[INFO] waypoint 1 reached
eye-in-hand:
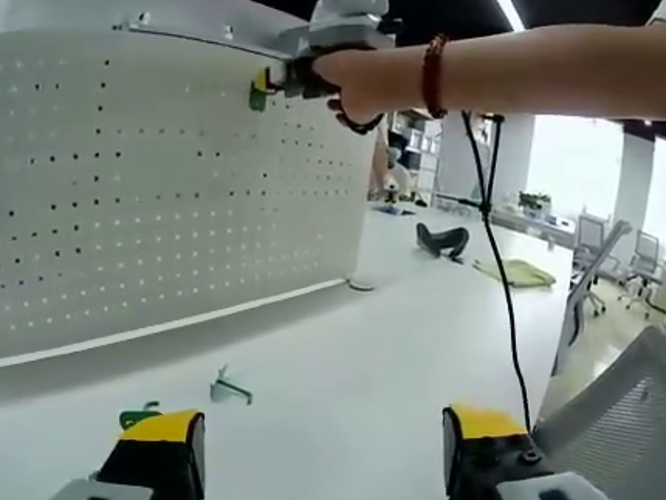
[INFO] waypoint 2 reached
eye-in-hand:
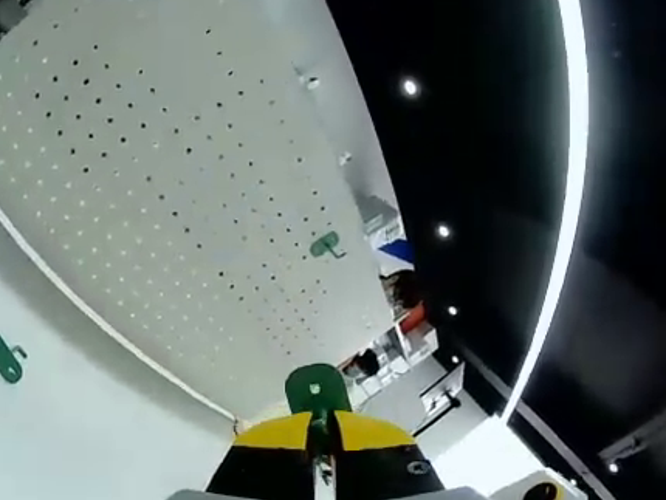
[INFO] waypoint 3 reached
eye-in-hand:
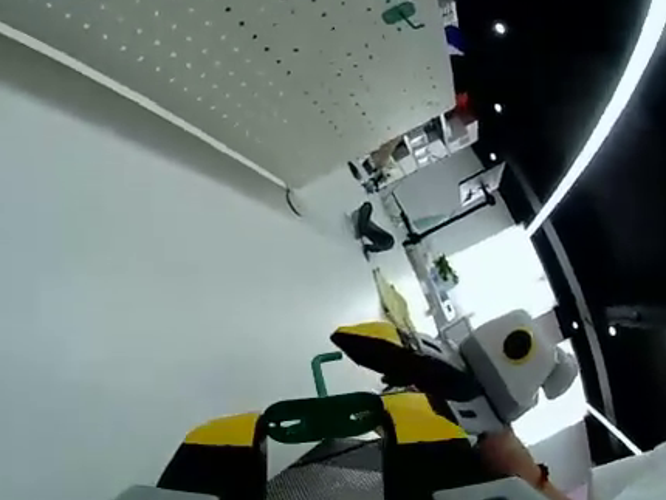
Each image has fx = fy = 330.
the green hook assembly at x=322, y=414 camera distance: 10.7 cm
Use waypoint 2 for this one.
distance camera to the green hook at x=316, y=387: 12.0 cm
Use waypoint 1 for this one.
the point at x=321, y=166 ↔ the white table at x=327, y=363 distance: 30.4 cm
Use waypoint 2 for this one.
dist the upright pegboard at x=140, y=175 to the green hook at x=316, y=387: 29.2 cm
